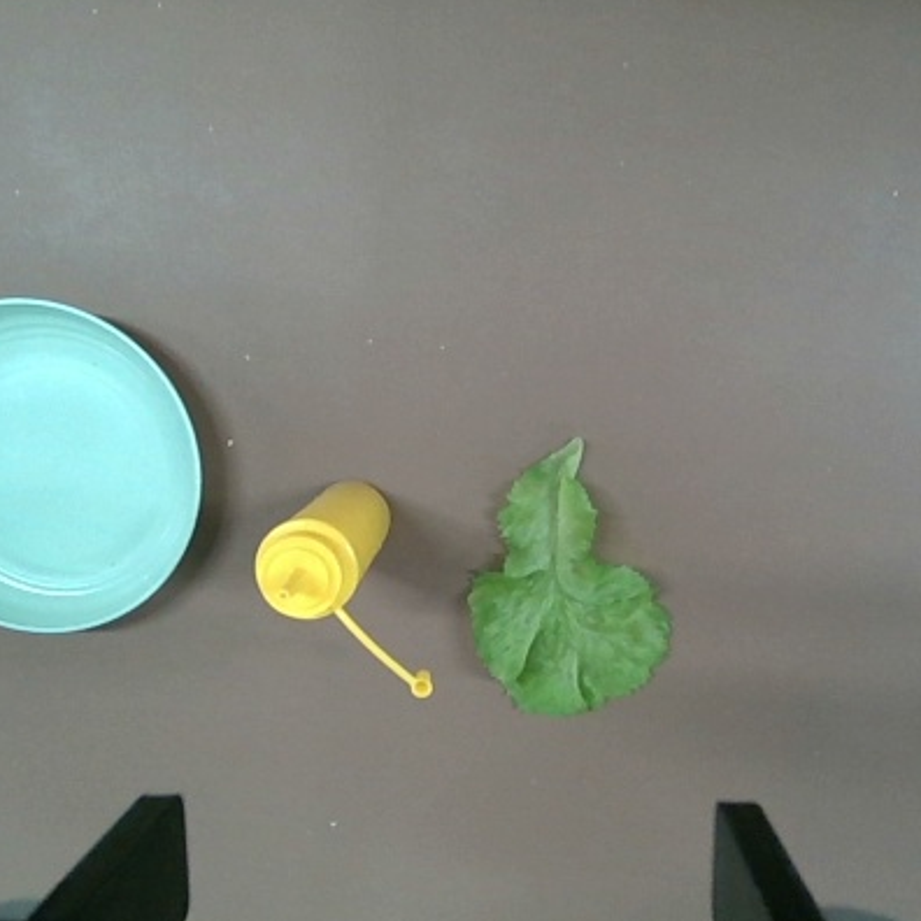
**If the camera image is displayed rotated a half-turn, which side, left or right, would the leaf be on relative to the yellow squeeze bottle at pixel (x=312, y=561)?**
left

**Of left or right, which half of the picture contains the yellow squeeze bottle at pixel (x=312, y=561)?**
left

